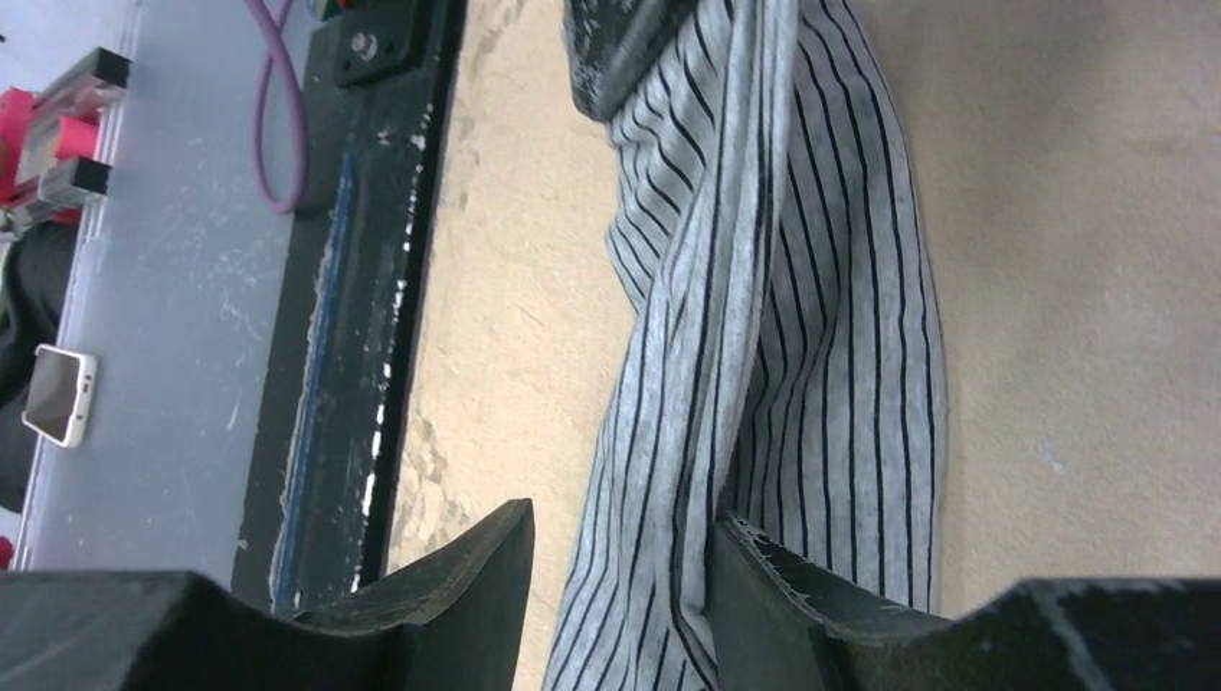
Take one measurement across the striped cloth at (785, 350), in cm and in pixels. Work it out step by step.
Physical size ≈ 7.6 cm
Endpoints: (631, 340), (941, 361)
Apparent size = sqrt((941 - 631)^2 + (361 - 340)^2) = 311 px
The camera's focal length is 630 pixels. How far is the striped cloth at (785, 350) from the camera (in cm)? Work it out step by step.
Depth = focal length * physical size / apparent size = 630 * 7.6 / 311 = 15.4 cm
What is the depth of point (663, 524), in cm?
13.8
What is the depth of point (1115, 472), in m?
0.131
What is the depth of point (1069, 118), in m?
0.144
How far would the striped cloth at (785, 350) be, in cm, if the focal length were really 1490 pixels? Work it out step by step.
Depth = focal length * physical size / apparent size = 1490 * 7.6 / 311 = 36.4 cm
